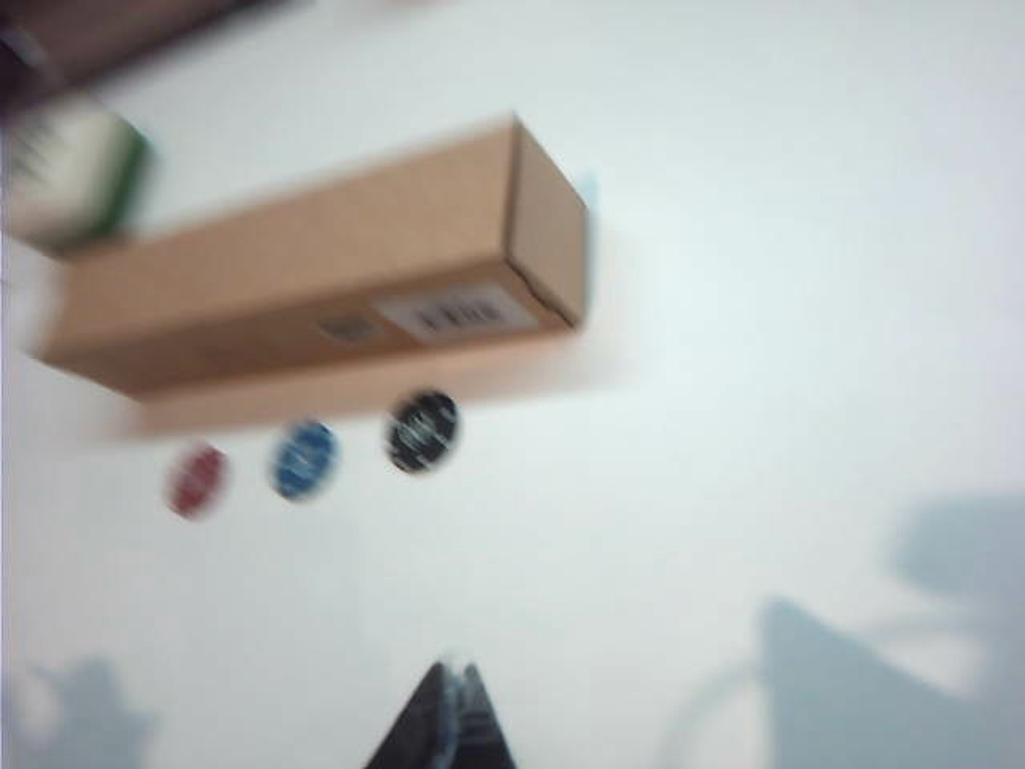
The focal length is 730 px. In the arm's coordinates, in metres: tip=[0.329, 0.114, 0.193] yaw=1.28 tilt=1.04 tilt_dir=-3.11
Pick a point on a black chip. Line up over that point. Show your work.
Black chip: pixel (422, 430)
Spot straight below the gripper: (741, 689)
Gap right in the picture: about -0.128 m
Gap up in the picture: about 0.103 m
Picture right, in the arm's axes = (cos(yaw), sin(yaw)) = (cos(1.28), sin(1.28)) = (0.287, 0.958)
Picture up, in the arm's axes = (-sin(yaw), cos(yaw)) = (-0.958, 0.287)
Move = gap right * picture right + gap up * picture up = -0.128 * (0.287, 0.958) + 0.103 * (-0.958, 0.287) = (-0.135, -0.093) m
New position = tip + move = (0.329, 0.114) + (-0.135, -0.093) = (0.194, 0.021) m
Distance to move = sqrt((-0.135)^2 + (-0.093)^2) = 0.164 m
Lined up before moving (within 0.02 m)? 0.164 >= 0.02, so no
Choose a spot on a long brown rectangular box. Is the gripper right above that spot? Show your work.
Long brown rectangular box: pixel (322, 265)
Spot straight below the gripper: (741, 689)
Gap right in the picture: about -0.137 m
Gap up in the picture: about 0.155 m
Picture right, in the arm's axes = (cos(yaw), sin(yaw)) = (cos(1.28), sin(1.28)) = (0.287, 0.958)
Picture up, in the arm's axes = (-sin(yaw), cos(yaw)) = (-0.958, 0.287)
Move = gap right * picture right + gap up * picture up = -0.137 * (0.287, 0.958) + 0.155 * (-0.958, 0.287) = (-0.188, -0.087) m
New position = tip + move = (0.329, 0.114) + (-0.188, -0.087) = (0.141, 0.027) m
Distance to move = sqrt((-0.188)^2 + (-0.087)^2) = 0.207 m
Lined up (within 0.02 m)? 0.207 >= 0.02, so no
